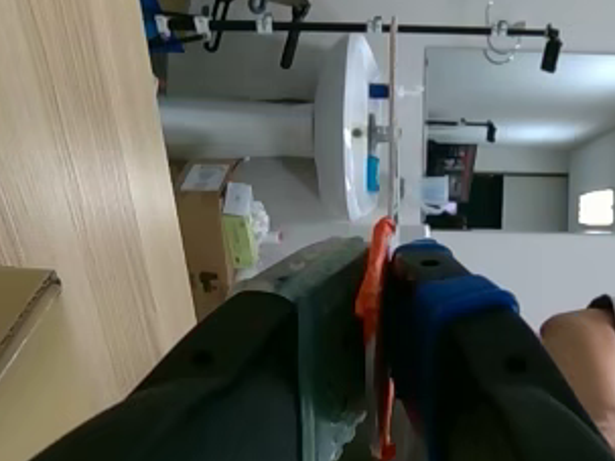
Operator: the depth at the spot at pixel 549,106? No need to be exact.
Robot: Around 270 centimetres.
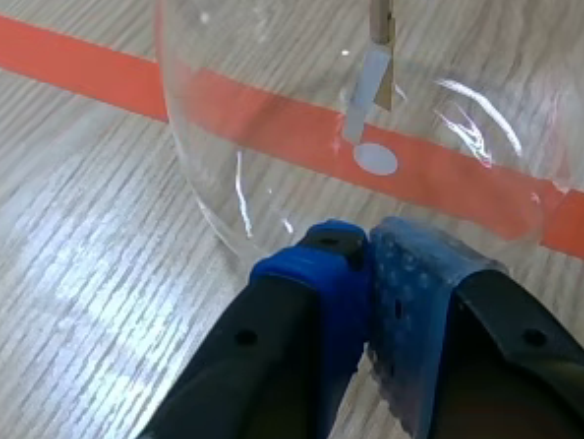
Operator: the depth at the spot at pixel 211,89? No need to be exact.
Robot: Around 22 centimetres.
